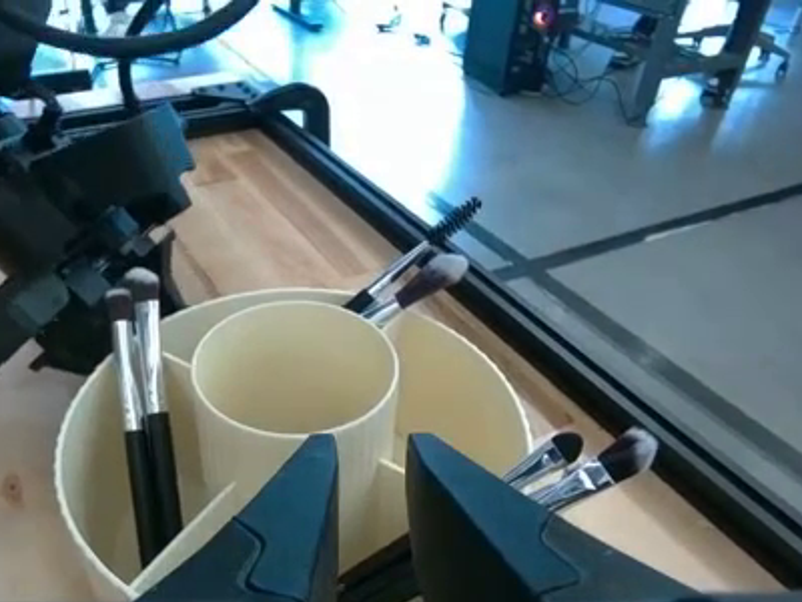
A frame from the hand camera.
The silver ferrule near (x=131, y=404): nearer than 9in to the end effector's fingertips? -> yes
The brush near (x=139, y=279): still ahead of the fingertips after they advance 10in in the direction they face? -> no
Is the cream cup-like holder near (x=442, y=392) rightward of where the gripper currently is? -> yes
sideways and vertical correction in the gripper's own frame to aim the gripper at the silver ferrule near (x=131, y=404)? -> Aligning the claw with the silver ferrule near (x=131, y=404) in the gripper frame takes 3.0in to the left and 1.6in down.
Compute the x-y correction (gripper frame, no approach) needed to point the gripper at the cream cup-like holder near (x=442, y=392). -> The gripper should go 1.4in to the right and 1.7in down.
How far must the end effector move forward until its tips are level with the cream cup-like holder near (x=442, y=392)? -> I'd say 5.1in.
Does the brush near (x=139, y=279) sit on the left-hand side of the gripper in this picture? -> yes
